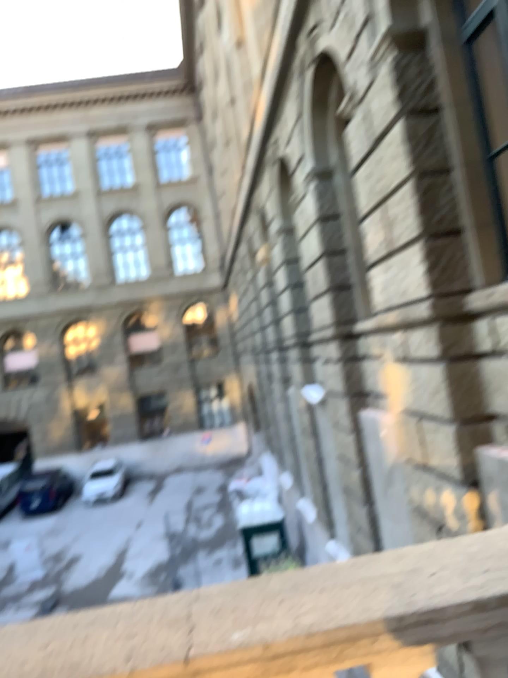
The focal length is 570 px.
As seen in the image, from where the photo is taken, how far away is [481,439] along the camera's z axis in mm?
4562

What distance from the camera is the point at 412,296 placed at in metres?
4.81

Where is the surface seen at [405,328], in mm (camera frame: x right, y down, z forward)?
(1319, -28, 4957)

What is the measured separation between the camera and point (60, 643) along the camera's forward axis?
1.18 m

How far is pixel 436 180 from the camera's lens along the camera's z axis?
187 inches

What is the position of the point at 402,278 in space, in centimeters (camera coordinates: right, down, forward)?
(130, -46, 496)

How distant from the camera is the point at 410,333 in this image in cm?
489

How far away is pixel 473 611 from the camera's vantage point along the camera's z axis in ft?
3.95

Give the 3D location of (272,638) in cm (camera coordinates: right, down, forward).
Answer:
(4, 58, 108)

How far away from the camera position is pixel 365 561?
137 cm

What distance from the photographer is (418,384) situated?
193 inches

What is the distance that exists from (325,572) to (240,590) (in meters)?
0.21

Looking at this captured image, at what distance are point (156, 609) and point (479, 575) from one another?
724 millimetres

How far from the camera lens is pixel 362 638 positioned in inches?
45.0
